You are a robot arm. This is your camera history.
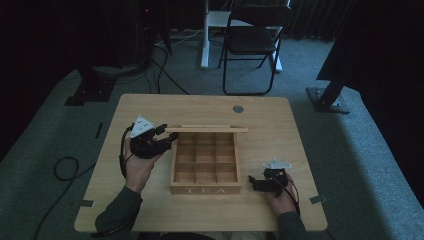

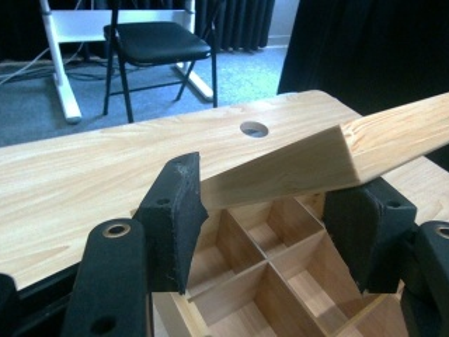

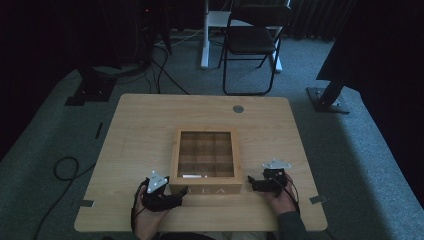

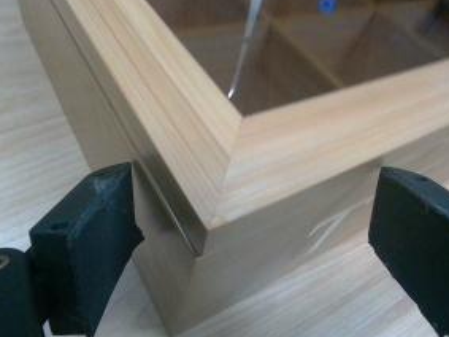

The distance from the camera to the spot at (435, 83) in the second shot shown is 117.3 centimetres.
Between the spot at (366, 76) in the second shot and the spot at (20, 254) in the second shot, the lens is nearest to the spot at (20, 254) in the second shot.
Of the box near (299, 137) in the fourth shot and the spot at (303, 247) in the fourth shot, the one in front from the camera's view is the box near (299, 137) in the fourth shot.
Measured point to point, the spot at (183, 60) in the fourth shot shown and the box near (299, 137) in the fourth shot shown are 3.7 centimetres apart.
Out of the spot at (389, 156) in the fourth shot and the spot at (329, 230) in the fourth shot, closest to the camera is the spot at (389, 156) in the fourth shot.
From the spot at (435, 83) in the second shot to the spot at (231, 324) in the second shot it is 132.1 centimetres.
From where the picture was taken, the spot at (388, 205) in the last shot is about 8.5 centimetres away.
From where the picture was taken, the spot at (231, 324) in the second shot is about 26.6 centimetres away.
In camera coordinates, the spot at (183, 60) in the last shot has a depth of 9.1 centimetres.
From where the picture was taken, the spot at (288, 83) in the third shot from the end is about 143.9 centimetres away.
